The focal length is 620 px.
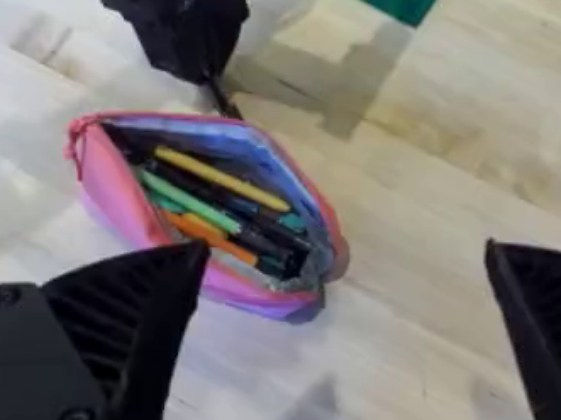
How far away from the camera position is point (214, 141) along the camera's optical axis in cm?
45.9

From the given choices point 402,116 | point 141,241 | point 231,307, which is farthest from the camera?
point 402,116

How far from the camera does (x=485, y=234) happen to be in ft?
1.641

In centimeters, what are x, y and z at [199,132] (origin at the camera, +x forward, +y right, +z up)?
(45.1, -5.7, 5.5)

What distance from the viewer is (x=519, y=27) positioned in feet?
1.858

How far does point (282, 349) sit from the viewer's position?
484mm

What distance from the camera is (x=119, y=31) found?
0.596 m

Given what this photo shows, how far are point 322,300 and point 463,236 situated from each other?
5.04 inches

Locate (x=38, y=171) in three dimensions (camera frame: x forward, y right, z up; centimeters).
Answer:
(55.2, -20.5, 3.3)

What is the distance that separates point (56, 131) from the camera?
0.564 m

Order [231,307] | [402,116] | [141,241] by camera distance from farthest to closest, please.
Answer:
1. [402,116]
2. [231,307]
3. [141,241]

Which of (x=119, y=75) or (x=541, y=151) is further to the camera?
(x=119, y=75)

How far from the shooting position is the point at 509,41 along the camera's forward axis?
22.13 inches

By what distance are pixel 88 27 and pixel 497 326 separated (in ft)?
1.490

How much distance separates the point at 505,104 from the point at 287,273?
254 mm

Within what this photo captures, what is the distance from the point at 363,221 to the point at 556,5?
291 millimetres

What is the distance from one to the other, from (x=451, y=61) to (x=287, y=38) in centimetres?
15.5

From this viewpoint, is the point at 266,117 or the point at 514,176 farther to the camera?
the point at 266,117

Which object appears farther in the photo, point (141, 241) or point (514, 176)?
point (514, 176)

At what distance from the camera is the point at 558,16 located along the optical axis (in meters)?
0.568

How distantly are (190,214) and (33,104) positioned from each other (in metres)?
0.198

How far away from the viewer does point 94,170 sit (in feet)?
1.559

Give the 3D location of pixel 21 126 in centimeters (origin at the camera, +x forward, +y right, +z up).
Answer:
(56.8, -22.6, 7.4)
